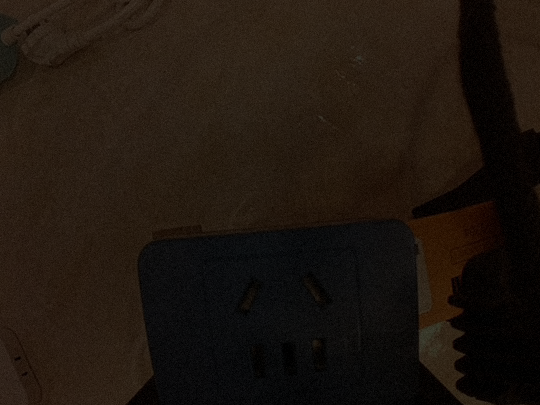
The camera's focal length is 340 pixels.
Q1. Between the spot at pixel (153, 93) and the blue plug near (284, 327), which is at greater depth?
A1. The spot at pixel (153, 93) is the farther one.

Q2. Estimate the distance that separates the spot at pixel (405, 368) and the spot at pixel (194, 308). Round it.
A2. I'd say 2 in.

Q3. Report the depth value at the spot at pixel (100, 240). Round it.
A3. Somewhere near 8 in.

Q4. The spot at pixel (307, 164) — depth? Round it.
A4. Around 7 in.

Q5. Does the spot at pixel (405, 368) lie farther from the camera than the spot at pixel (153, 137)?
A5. no

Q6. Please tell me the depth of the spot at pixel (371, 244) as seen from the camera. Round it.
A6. I'd say 3 in.

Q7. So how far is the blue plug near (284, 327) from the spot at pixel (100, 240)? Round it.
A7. Looks like 7 in.

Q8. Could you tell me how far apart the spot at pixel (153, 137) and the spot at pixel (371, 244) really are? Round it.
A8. Looks like 6 in.

